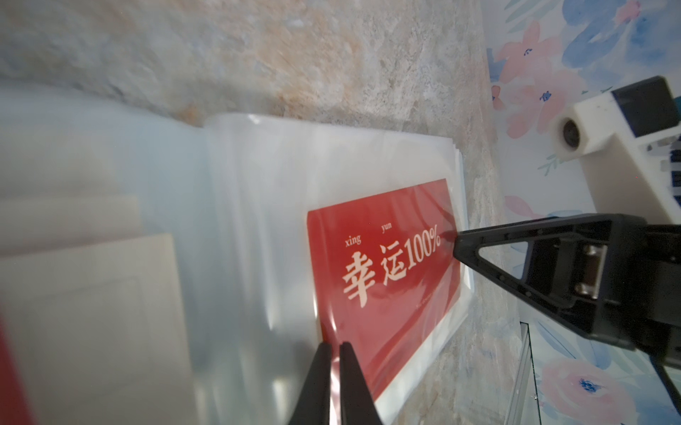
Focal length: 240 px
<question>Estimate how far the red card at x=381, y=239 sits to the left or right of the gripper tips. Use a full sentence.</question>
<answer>Taken left-right from the claw, the red card is located 25 mm to the right.</answer>
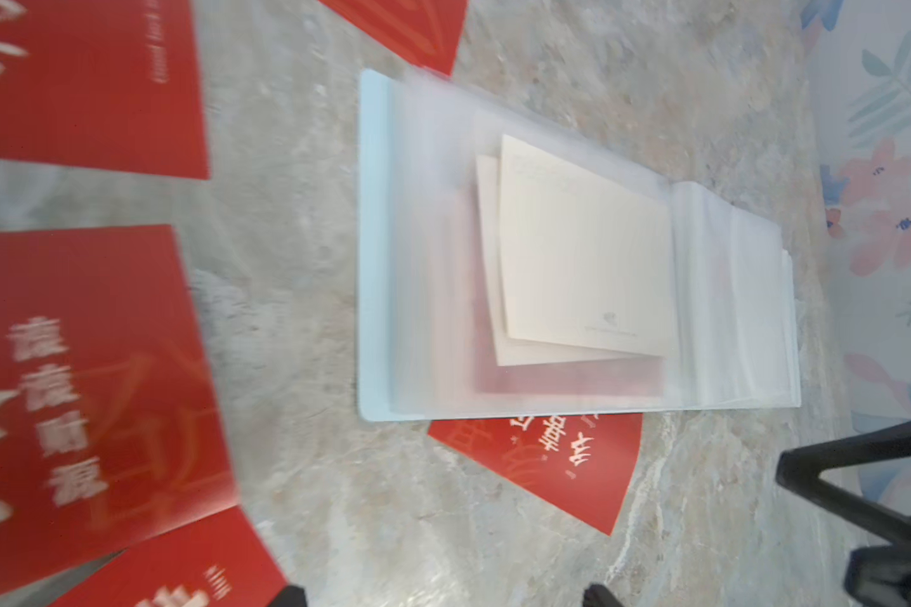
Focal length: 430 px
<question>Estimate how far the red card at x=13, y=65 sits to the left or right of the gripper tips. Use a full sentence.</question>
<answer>Taken left-right from the claw, the red card at x=13, y=65 is located 124 mm to the left.</answer>
